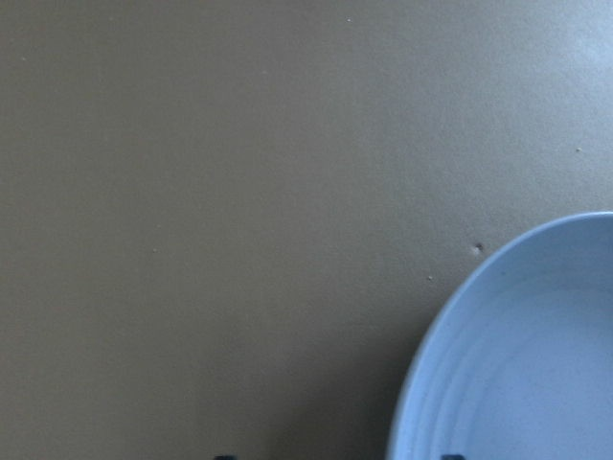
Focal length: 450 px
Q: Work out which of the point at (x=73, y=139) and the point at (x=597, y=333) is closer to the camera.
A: The closer one is the point at (x=73, y=139).
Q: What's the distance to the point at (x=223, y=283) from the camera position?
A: Maybe 16.9 cm.
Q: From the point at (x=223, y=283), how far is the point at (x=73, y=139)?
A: 7.8 cm or so.
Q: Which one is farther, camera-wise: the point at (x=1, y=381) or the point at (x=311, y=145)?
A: The point at (x=311, y=145) is farther.
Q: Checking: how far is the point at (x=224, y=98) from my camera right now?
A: Roughly 18.5 cm.
